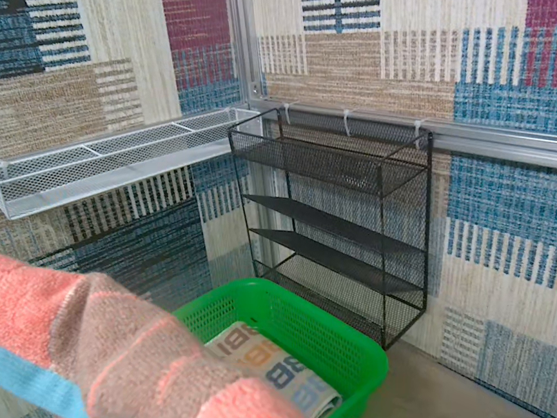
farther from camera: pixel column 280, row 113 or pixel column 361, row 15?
pixel column 280, row 113
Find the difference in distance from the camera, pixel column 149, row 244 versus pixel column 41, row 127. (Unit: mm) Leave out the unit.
161
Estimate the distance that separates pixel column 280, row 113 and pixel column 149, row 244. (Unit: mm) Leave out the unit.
342
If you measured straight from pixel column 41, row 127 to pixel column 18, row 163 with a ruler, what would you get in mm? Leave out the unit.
68
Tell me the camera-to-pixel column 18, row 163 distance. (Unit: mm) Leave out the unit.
643
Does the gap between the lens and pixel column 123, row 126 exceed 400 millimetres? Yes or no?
yes
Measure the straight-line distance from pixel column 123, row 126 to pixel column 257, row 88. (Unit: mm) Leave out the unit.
277
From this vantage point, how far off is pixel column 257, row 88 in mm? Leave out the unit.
900
